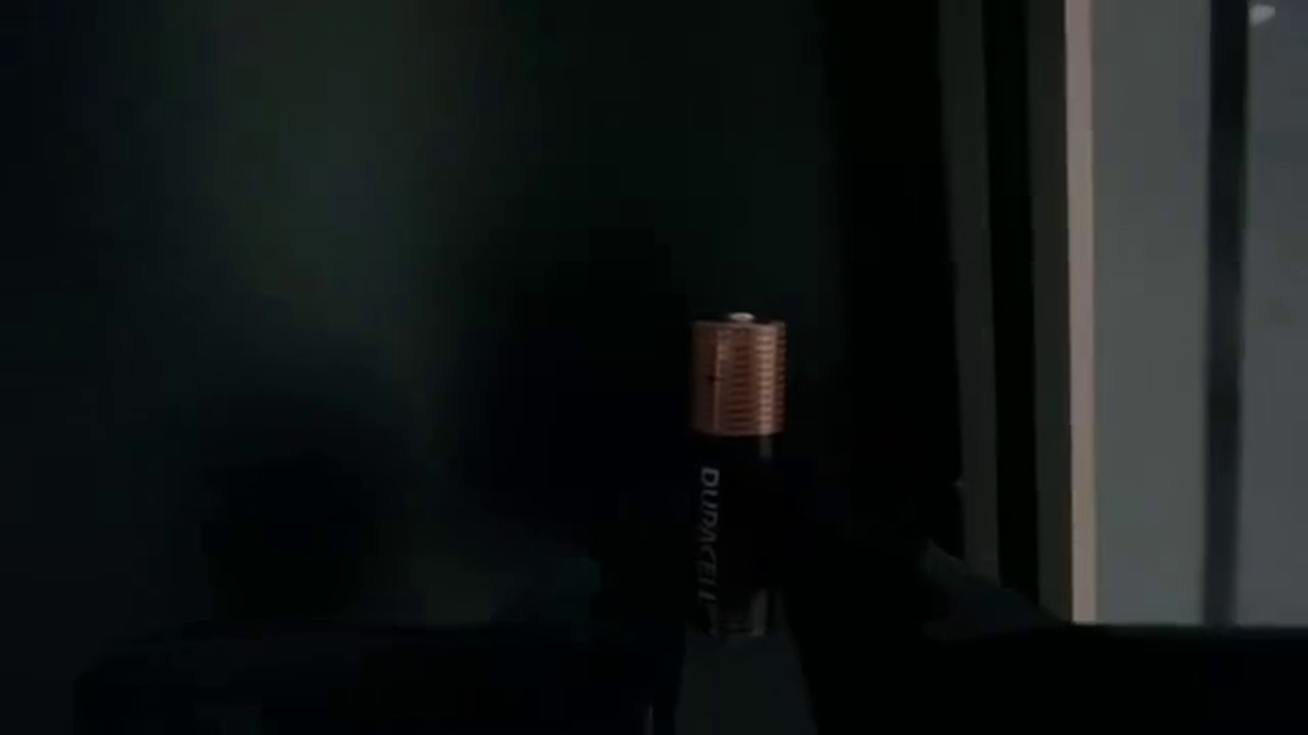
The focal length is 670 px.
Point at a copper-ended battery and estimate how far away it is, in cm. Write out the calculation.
Position in the image: (738, 415)
Opposite edges: (737, 313), (737, 635)
Apparent size = 635 − 313 = 322 px
Real size ≈ 4.9 cm
Distance from the camera = focal length × real size ÷ apparent size = 670 × 4.9 ÷ 322 = 10.2 cm
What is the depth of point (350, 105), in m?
0.090
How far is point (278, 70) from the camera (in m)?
0.088
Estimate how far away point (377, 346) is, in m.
0.095
